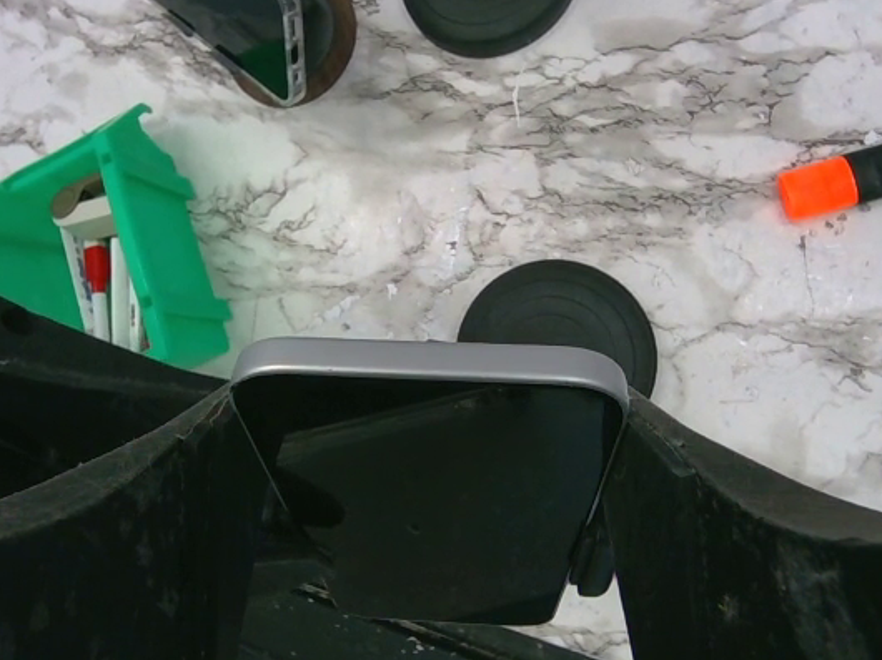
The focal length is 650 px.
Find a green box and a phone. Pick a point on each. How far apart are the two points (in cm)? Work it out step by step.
Green box: at (10, 246), depth ~ 42.0 cm
Phone: at (440, 467), depth ~ 12.8 cm
Gap across the image ~ 29.6 cm
Depth gap = 42.0 - 12.8 = 29.2 cm
Total distance = sqrt(gap across the image**2 + depth gap**2) = sqrt(29.6**2 + 29.2**2) = 41.6 cm
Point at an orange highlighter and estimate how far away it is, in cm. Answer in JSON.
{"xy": [861, 177], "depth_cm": 32.7}
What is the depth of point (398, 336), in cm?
40.2
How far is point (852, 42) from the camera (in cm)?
34.8
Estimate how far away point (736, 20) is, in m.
0.364
